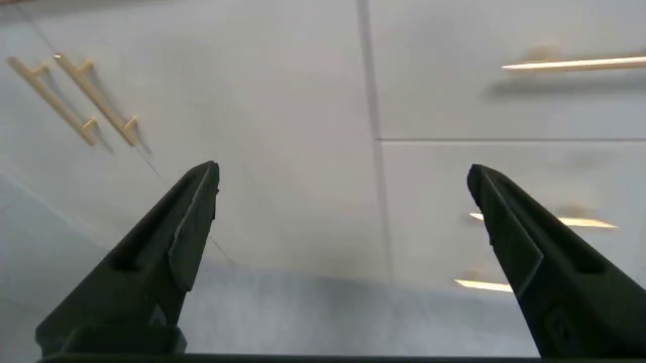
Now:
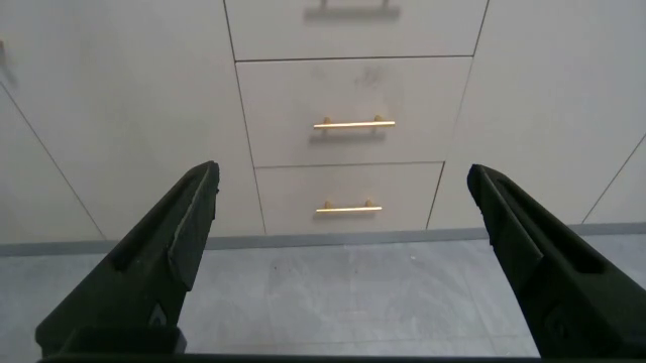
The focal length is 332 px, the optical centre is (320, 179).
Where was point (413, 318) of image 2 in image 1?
out of view
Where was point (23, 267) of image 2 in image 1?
hidden
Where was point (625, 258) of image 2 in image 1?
out of view
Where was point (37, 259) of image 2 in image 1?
hidden
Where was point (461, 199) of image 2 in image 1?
out of view
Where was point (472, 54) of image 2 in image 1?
out of view
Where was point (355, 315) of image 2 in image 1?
out of view
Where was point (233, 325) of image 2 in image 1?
out of view
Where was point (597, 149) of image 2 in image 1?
out of view
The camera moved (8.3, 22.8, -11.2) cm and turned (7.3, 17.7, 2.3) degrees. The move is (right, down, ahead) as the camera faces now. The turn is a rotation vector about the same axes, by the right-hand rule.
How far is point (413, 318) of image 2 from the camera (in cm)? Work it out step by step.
Same point in image 1: out of view, so can't triangulate
Depth ≈ 75.6 cm
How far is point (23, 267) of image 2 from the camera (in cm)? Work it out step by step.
Same point in image 1: hidden, so can't triangulate
Depth ≈ 87.0 cm
